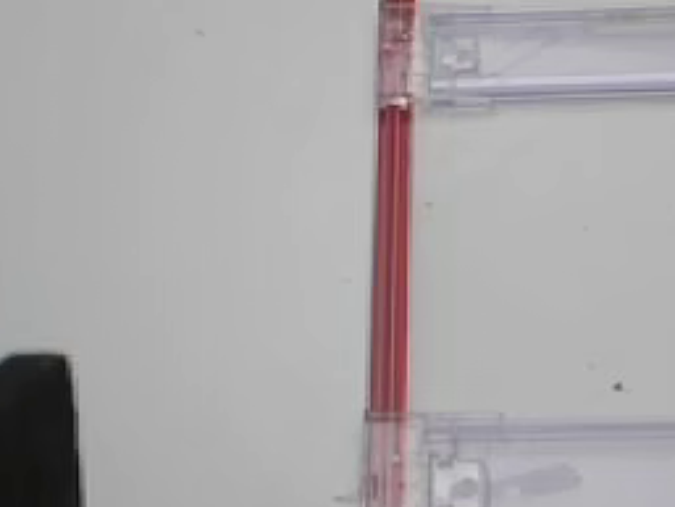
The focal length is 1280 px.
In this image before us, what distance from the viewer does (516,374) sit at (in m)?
0.351

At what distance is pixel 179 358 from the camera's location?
36.6cm

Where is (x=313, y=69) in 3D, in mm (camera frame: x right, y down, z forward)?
(-8, -59, 408)

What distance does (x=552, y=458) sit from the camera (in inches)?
13.33

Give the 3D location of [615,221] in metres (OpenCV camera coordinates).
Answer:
(0.081, -0.009, 0.369)

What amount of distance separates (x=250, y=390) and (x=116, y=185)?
82mm

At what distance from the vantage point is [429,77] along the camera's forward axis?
1.315 feet

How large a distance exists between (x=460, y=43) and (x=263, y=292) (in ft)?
0.342

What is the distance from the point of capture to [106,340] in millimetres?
372

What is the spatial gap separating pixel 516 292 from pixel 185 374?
0.095 meters

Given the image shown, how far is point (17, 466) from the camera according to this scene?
4.22 inches

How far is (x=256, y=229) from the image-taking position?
15.07 inches

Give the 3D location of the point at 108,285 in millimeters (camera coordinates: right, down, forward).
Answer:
(-66, 9, 381)

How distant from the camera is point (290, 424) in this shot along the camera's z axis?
1.157ft

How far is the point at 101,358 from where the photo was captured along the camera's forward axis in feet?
1.212

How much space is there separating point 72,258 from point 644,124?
0.175m

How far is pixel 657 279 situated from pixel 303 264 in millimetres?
101

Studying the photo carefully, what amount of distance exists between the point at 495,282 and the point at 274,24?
0.119 m
